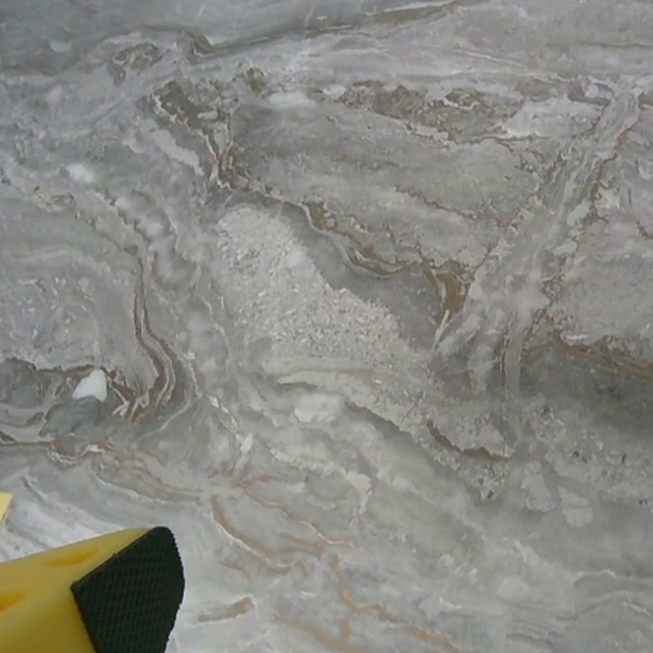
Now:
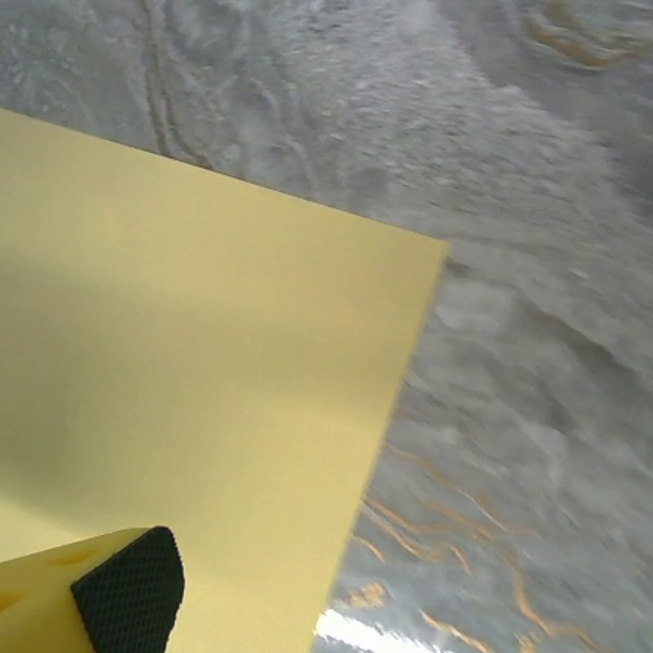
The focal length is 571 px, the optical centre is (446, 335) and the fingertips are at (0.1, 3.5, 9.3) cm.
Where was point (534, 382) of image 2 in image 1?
[352, 448]
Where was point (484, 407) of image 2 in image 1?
[322, 466]
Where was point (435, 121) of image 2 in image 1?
[301, 309]
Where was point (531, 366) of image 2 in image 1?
[351, 438]
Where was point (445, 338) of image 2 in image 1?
[299, 428]
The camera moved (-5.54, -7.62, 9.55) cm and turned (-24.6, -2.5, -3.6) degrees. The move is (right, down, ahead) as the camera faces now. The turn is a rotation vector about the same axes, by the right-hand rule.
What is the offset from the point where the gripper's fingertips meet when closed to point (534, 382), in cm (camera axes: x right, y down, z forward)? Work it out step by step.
In image 1: (352, 448)
Lens distortion: small
Without the rotation = (352, 448) rotated by (24.6, 2.5, 3.6) degrees = (378, 194)
Parallax in y = 194 − 382 = -188 px
Pixels from centre = 194 − 335 = -141 px
Depth = (focal length × move down − pixels from centre × move ahead) ÷ parallax = (571 × (-7.62) − (-141) × 9.55) ÷ (-188) = (-4351.02 − (-1346.55)) ÷ (-188) = -3004.47 ÷ (-188) = 16.0 cm
Right of the camera = (x − centre x) × depth ÷ focal length = (534 − 446) × 16.0 ÷ 571 = 2.5 cm
Down from the camera = (y − centre y) × depth ÷ focal length = (382 − 335) × 16.0 ÷ 571 = 1.3 cm
Offset = (right, down, depth) − fingertips = (2.5, 1.3, 16.0) − (0.1, 3.5, 9.3) = (2.4, -2.2, 6.7) cm
Would the fingertips close on that exact spot? no
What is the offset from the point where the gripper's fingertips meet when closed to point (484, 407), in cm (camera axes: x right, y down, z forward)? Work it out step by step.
In image 1: (322, 466)
Lens distortion: small
Without the rotation = (322, 466) rotated by (24.6, 2.5, 3.6) degrees = (348, 210)
Parallax in y = 210 − 407 = -197 px
Pixels from centre = 210 − 335 = -125 px
Depth = (focal length × move down − pixels from centre × move ahead) ÷ parallax = (571 × (-7.62) − (-125) × 9.55) ÷ (-197) = (-4351.02 − (-1193.75)) ÷ (-197) = -3157.27 ÷ (-197) = 16.0 cm
Right of the camera = (x − centre x) × depth ÷ focal length = (484 − 446) × 16.0 ÷ 571 = 1.1 cm
Down from the camera = (y − centre y) × depth ÷ focal length = (407 − 335) × 16.0 ÷ 571 = 2.0 cm
Offset = (right, down, depth) − fingertips = (1.1, 2.0, 16.0) − (0.1, 3.5, 9.3) = (1.0, -1.5, 6.7) cm
Would the fingertips close on that exact spot? no
